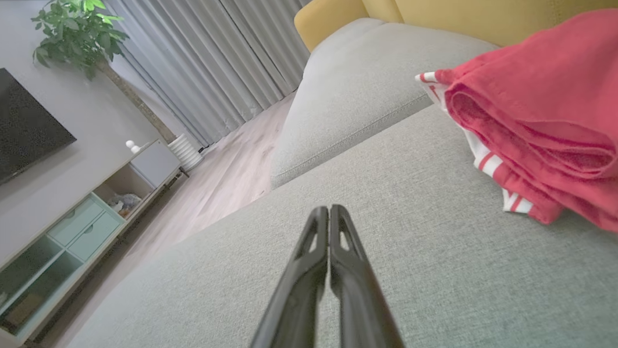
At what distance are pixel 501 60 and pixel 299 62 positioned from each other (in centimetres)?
360.0

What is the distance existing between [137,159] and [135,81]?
154.9 centimetres

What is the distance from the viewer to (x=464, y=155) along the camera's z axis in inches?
9.48

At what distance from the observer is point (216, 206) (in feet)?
6.010

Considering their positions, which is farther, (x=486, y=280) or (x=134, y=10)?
(x=134, y=10)

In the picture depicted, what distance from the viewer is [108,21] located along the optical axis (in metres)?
2.917

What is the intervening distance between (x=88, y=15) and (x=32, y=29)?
0.535 metres

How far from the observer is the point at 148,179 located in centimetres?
262.0

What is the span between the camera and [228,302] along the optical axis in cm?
27.0

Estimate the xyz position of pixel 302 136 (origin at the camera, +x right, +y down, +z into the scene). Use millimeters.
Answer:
(-14, -84, 661)

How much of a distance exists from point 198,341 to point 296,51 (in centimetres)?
362.1

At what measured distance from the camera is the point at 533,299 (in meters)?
0.131

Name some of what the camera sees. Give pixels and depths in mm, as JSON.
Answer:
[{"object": "garment", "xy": [564, 106], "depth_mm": 155}]

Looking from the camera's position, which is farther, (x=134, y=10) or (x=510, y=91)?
(x=134, y=10)

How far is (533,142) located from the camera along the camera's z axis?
150 millimetres

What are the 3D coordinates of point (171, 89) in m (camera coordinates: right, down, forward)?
(-1.726, -1.058, 3.788)

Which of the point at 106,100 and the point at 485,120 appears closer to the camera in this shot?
the point at 485,120

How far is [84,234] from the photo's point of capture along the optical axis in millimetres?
1950
